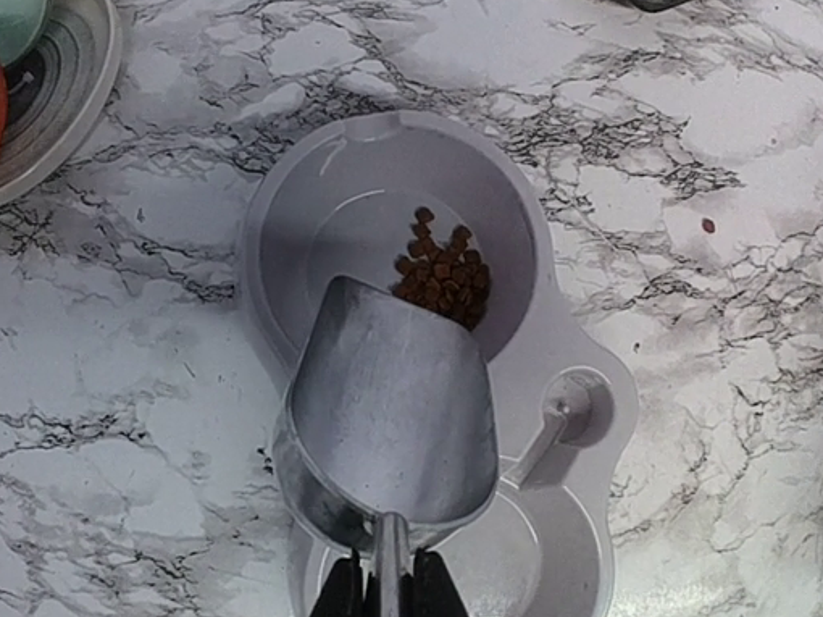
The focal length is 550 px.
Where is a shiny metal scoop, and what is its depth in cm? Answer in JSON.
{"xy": [384, 451], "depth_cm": 12.2}
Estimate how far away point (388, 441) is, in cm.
12.4
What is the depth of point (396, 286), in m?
0.28
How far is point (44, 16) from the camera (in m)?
0.27
